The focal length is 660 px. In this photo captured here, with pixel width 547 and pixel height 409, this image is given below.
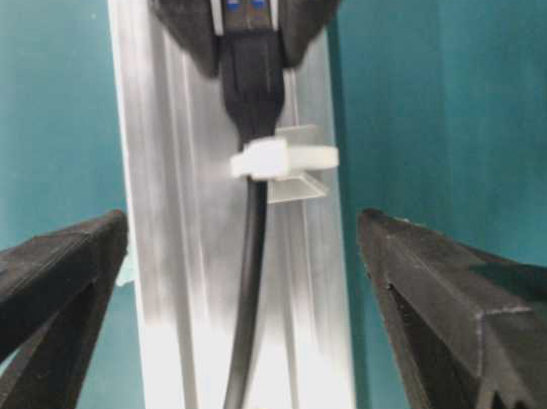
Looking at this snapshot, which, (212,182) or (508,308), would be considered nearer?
(508,308)

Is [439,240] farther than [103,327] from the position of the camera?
No

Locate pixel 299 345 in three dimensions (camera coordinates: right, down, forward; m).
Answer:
(0.008, 0.041, 0.193)

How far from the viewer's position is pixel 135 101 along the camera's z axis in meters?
0.184

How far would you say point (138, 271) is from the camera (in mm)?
187

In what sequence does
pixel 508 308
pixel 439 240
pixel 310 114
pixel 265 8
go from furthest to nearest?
pixel 310 114 > pixel 265 8 > pixel 439 240 > pixel 508 308

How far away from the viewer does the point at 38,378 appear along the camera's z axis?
11.7 centimetres

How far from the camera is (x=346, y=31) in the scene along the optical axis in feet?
0.703

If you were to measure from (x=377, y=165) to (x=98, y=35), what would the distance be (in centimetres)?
9.8

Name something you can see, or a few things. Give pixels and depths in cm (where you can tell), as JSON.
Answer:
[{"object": "silver rail", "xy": [173, 258], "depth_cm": 18.9}, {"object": "USB cable", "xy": [254, 289]}]

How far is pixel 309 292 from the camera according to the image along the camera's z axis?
192 mm

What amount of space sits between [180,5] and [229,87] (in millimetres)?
21

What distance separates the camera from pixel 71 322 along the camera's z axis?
0.128 meters

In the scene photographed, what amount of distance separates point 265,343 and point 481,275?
0.100m

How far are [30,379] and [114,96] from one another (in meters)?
0.113

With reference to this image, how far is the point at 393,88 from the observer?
0.217 metres

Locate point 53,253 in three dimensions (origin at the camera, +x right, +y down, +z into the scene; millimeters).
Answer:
(-37, 8, 110)

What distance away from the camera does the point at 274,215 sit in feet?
0.622
